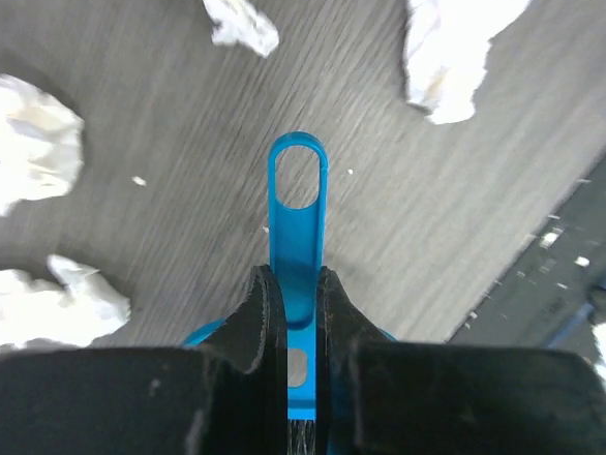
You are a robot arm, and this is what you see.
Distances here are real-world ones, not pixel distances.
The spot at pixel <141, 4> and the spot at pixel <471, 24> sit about 12.6 cm from each other.
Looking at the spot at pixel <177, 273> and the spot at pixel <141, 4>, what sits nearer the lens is the spot at pixel <141, 4>.
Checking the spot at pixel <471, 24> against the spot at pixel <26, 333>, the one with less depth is the spot at pixel <471, 24>.
